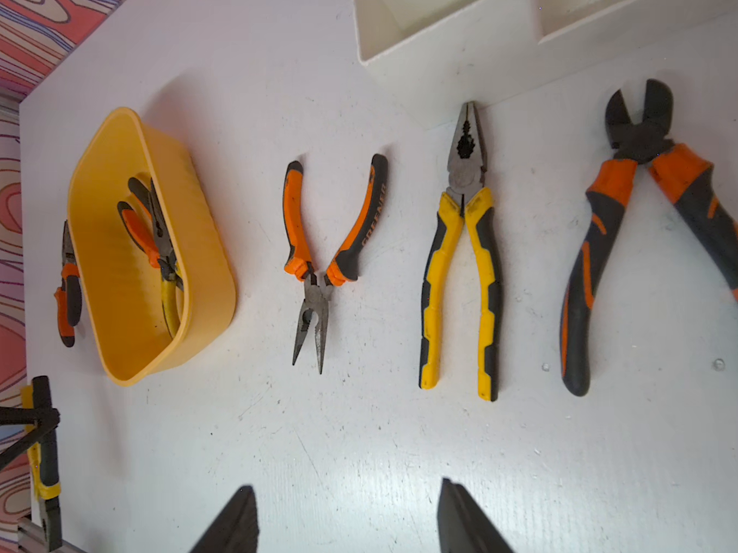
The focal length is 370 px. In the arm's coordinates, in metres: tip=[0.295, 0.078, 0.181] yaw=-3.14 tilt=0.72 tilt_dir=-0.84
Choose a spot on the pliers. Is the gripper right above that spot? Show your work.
Pliers: pixel (681, 171)
Going straight down, the gripper lands at: (486, 396)
Error right in the image ≈ 0.097 m
Error up in the image ≈ 0.116 m
Image right, in the arm's axes = (cos(yaw), sin(yaw)) = (cos(-3.14), sin(-3.14)) = (-1.000, -0.002)
Image up, in the arm's axes = (-sin(yaw), cos(yaw)) = (0.002, -1.000)
Move = error right · image right + error up · image up = 0.097 · (-1.000, -0.002) + 0.116 · (0.002, -1.000) = (-0.097, -0.116) m
New position = tip + move = (0.295, 0.078) + (-0.097, -0.116) = (0.198, -0.038) m
Length of the move = √((-0.097)² + (-0.116)²) = 0.151 m
Lined up (within 0.02 m)? 0.151 ≥ 0.02, so no
